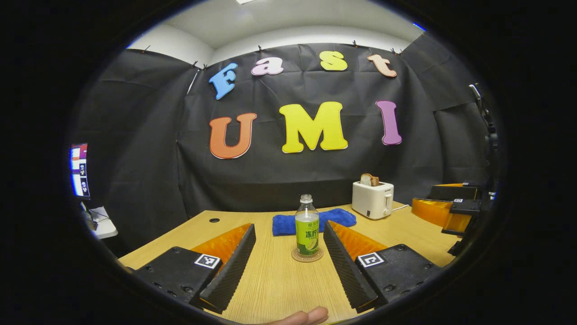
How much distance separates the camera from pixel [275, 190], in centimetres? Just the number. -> 68
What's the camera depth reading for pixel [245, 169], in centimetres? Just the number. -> 69
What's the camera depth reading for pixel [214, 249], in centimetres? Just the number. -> 8
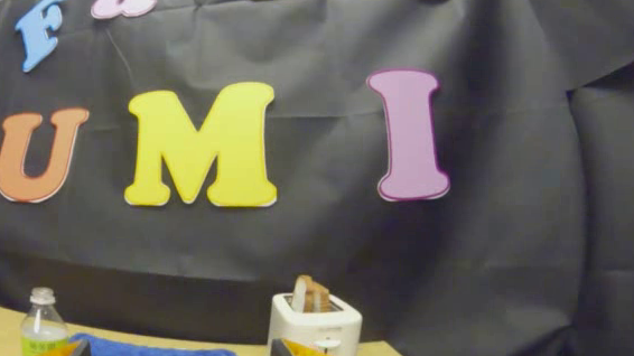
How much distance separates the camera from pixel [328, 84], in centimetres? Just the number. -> 78
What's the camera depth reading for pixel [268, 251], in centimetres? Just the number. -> 70
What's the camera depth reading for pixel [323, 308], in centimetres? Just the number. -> 55
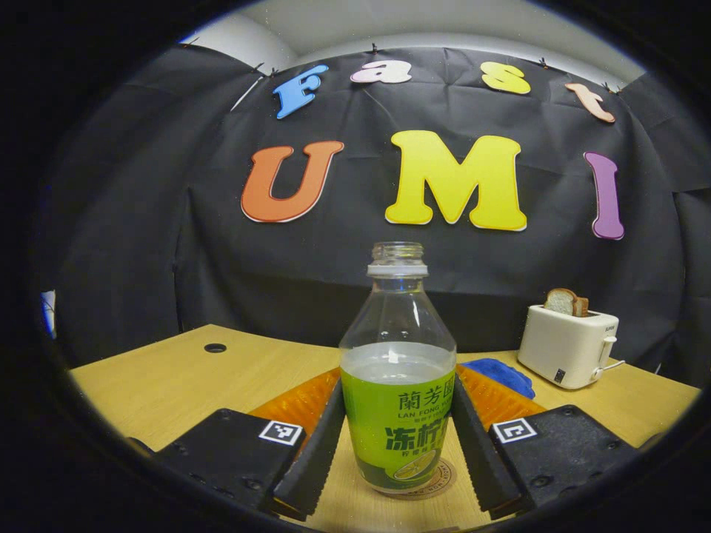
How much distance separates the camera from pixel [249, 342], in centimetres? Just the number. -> 50
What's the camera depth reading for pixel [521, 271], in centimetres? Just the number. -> 41
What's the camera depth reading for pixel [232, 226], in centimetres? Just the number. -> 58
